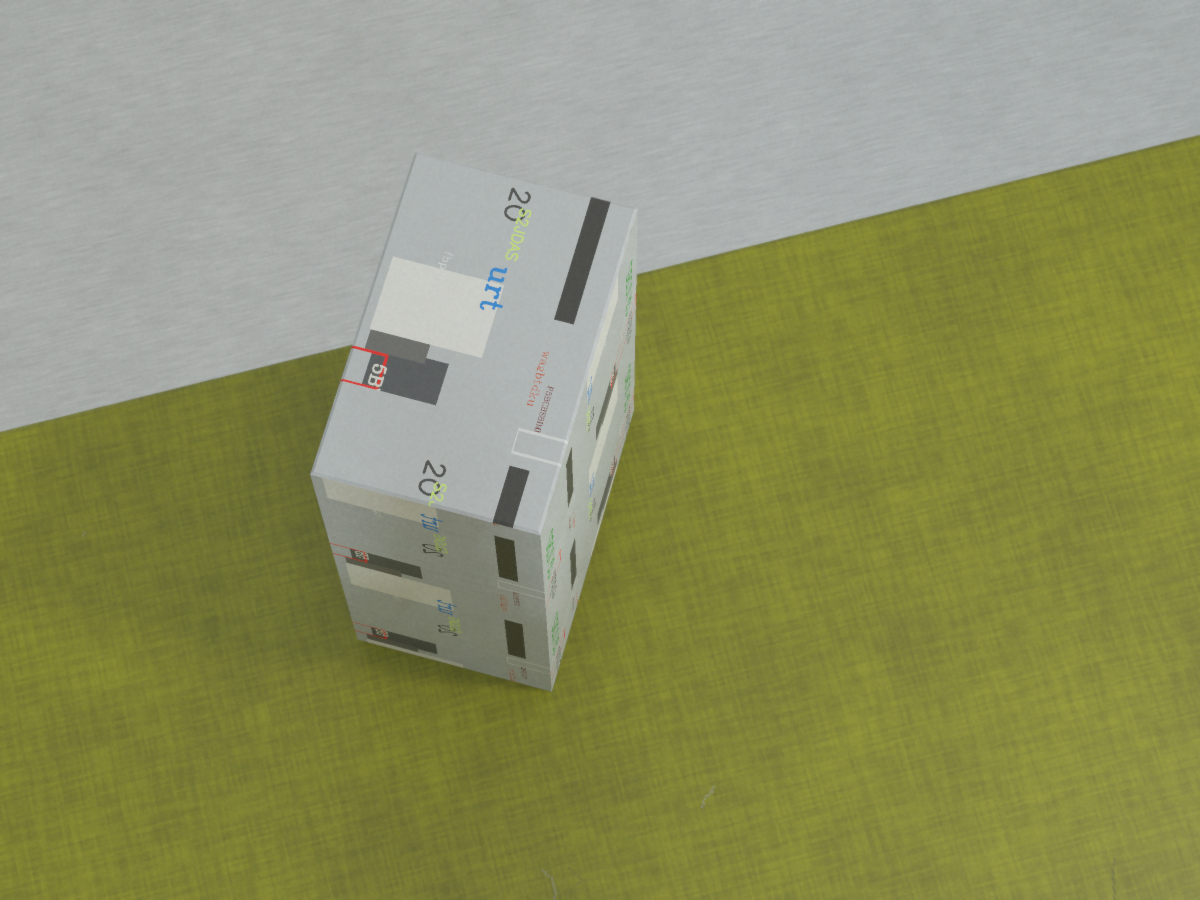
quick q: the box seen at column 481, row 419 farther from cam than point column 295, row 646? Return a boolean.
false
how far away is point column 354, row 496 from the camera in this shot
79 centimetres
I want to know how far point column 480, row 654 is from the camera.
91 centimetres
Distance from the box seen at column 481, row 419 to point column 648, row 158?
124 centimetres
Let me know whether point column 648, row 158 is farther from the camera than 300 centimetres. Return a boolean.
false
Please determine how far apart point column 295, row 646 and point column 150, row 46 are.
117 centimetres
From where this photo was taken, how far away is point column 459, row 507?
78 centimetres
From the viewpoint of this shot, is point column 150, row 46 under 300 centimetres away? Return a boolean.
true
